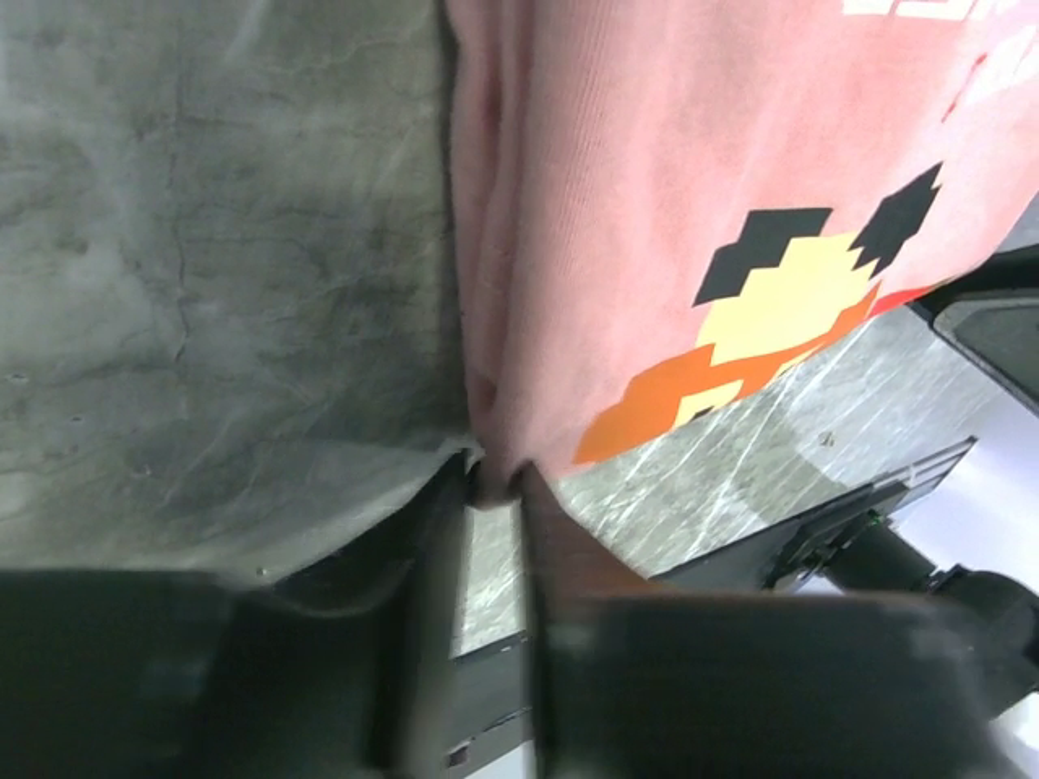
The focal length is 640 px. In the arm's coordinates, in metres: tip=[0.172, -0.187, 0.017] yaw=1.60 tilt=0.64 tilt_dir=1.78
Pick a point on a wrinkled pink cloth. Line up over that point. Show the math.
Wrinkled pink cloth: pixel (637, 137)
Going straight down, the gripper lands at: (491, 469)
Gap right in the picture ≈ 0.016 m
Gap up in the picture ≈ 0.080 m
Picture right, in the arm's axes = (cos(yaw), sin(yaw)) = (cos(1.60), sin(1.60)) = (-0.029, 1.000)
Picture up, in the arm's axes = (-sin(yaw), cos(yaw)) = (-1.000, -0.029)
Move = gap right * picture right + gap up * picture up = 0.016 * (-0.029, 1.000) + 0.080 * (-1.000, -0.029) = (-0.080, 0.014) m
Target = tip + move = (0.172, -0.187) + (-0.080, 0.014) = (0.092, -0.173) m
Length of the move = sqrt((-0.080)^2 + 0.014^2) = 0.081 m
Lined up to begin with (within 0.02 m)? 0.081 >= 0.02, so no
